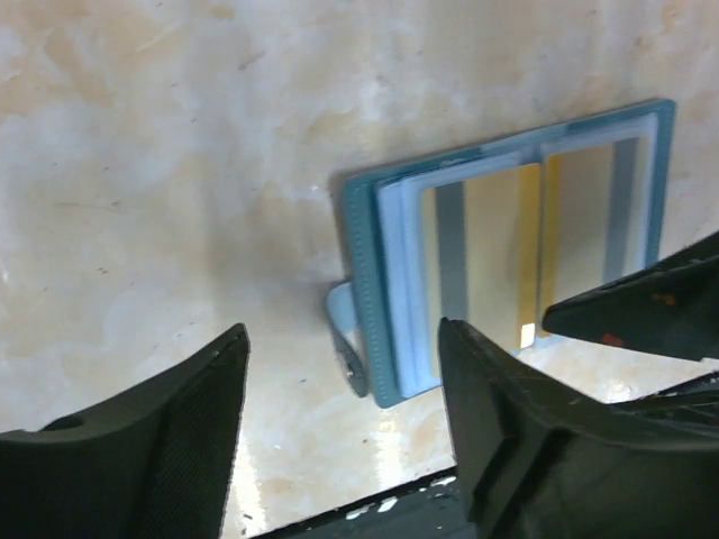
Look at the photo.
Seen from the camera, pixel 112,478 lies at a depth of 6.0 cm.
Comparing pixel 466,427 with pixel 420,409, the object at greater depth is pixel 420,409.
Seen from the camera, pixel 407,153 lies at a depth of 18.3 cm.
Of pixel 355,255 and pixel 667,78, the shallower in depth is pixel 355,255.
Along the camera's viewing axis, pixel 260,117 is 15.9 cm out.
